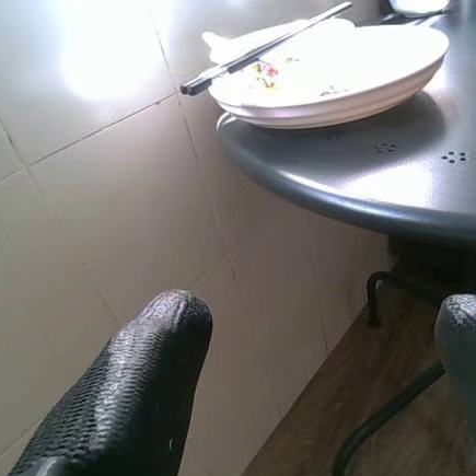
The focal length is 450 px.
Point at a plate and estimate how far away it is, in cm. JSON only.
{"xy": [373, 66], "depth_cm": 45.3}
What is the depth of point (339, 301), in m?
1.001
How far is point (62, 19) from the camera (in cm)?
41.3
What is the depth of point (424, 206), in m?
0.256
